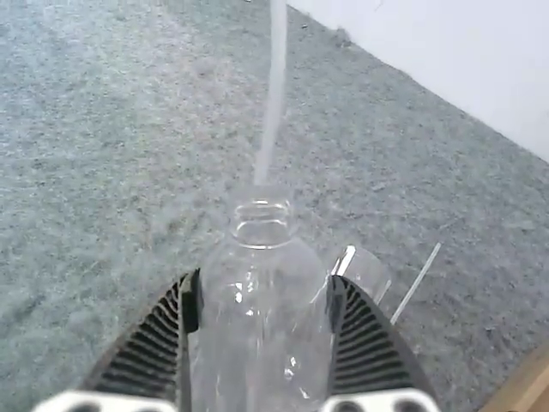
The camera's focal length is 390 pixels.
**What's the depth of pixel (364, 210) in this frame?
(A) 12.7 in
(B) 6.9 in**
(A)

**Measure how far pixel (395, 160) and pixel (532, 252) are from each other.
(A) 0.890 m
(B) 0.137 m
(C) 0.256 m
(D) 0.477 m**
(B)

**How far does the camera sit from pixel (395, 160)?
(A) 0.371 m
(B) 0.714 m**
(A)

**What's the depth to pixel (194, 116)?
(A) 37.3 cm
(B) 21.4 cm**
(A)

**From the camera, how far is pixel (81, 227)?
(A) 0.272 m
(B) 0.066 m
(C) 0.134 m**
(A)

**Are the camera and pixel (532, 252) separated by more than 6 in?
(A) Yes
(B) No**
(A)

